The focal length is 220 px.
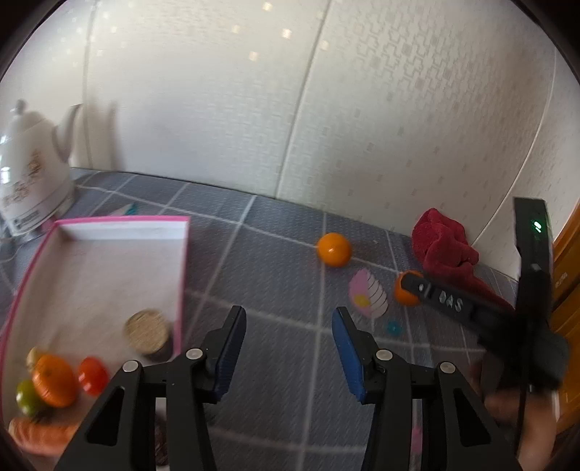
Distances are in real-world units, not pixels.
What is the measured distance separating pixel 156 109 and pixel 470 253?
1.661 ft

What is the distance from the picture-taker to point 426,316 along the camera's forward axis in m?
0.226

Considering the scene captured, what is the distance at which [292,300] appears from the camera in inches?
8.12

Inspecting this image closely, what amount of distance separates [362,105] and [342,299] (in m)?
0.232

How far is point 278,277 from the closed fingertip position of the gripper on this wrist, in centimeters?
9.2

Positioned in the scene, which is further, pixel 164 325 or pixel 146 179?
pixel 146 179

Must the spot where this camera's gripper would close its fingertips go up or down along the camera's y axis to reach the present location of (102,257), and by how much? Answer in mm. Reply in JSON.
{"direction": "up", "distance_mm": 30}

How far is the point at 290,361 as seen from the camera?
164 millimetres

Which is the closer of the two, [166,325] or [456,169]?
[166,325]

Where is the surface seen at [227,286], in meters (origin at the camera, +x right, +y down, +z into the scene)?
(-0.056, 0.031, 0.200)

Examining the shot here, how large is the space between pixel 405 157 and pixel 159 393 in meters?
0.342

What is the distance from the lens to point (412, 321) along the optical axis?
21.6 cm

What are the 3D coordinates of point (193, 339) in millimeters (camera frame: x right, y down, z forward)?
(-76, 69, 157)

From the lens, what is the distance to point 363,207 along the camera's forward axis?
1.067 ft

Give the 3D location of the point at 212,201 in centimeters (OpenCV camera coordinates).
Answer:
(-10.1, -6.9, 28.2)

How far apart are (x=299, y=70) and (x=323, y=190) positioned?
0.574ft

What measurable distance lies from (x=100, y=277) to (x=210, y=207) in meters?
0.163

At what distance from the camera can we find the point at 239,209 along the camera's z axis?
0.283 meters

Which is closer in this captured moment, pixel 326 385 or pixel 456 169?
pixel 326 385

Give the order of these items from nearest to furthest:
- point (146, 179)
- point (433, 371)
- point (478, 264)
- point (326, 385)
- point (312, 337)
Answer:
1. point (433, 371)
2. point (326, 385)
3. point (312, 337)
4. point (146, 179)
5. point (478, 264)

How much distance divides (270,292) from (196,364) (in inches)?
5.51

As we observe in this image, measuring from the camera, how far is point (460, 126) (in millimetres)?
204

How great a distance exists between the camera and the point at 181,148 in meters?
0.279

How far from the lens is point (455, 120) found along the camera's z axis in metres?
0.201

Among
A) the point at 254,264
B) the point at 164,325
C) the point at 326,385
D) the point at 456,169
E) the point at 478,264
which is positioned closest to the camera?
the point at 164,325

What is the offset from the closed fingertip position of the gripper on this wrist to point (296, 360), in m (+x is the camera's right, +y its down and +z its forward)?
(0.007, 0.052, 0.035)

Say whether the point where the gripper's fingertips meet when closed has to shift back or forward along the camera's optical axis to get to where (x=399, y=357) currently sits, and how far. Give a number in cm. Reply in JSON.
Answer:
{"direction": "back", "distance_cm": 6.1}
